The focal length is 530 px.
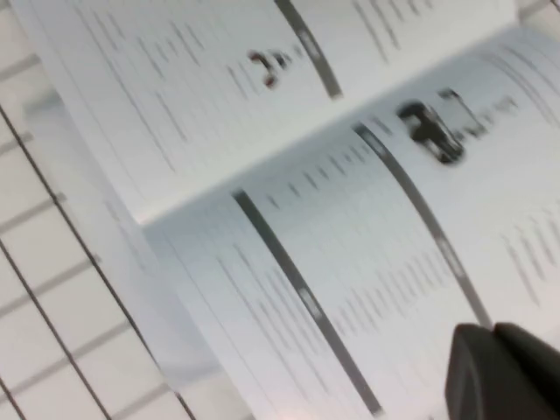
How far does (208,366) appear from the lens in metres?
0.323

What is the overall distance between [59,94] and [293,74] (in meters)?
0.147

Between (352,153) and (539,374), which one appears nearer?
(539,374)

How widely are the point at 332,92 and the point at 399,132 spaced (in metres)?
0.051

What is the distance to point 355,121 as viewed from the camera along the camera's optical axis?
349 millimetres

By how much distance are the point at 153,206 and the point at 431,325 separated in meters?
0.185

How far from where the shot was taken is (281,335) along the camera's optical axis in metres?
0.307

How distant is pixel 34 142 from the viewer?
13.07 inches

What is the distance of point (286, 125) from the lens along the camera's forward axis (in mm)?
342

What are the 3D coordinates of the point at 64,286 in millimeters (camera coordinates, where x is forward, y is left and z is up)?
(323, 129, -39)

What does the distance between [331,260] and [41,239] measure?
176mm

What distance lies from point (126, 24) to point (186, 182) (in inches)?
4.36

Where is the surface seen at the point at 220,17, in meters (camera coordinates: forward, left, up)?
(0.348, 0.038, 0.133)

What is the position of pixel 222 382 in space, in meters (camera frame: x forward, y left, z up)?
(0.324, 0.034, -0.098)

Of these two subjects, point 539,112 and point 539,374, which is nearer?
point 539,374

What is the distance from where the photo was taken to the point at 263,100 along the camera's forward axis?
339mm

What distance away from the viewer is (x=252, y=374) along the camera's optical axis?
30.5 cm

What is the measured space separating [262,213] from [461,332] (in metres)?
0.215

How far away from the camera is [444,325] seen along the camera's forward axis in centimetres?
32.6

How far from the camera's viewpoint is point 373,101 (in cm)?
35.6
